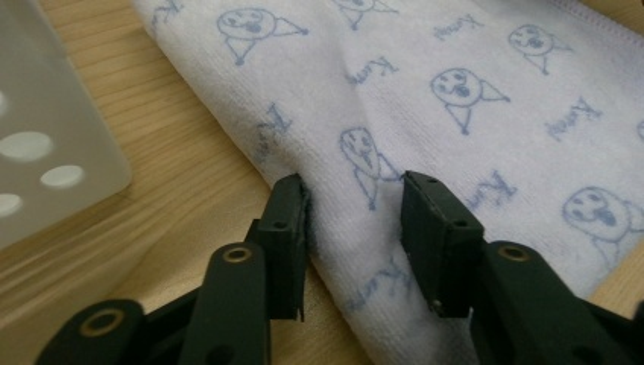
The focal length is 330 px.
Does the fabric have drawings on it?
Yes, it does.
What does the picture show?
A black gripper is over a pale cloth printed with blue cartoon drawings, with part of a white object with holes at the left.
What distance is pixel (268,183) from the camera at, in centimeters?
11.2 cm
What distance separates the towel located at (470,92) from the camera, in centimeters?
11.5 cm
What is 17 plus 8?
17 plus 8 is 25.
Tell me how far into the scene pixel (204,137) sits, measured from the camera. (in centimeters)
12.3 cm
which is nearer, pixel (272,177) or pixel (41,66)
Pixel (41,66)
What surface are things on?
A light wooden surface.
